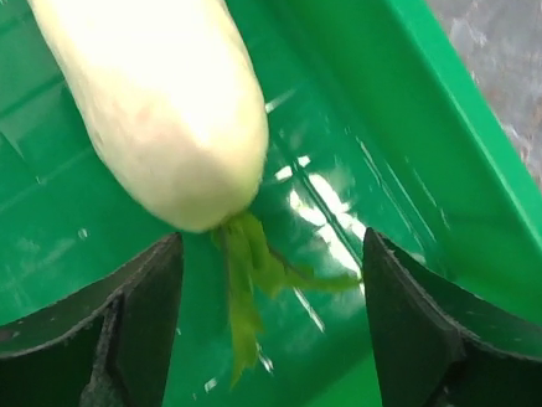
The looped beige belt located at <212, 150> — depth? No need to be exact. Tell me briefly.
This image doesn't seem to have a looped beige belt in it.
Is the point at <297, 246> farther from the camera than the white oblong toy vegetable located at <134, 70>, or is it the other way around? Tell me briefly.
The point at <297, 246>.
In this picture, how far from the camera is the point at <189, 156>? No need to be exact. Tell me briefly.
That's 14 centimeters.
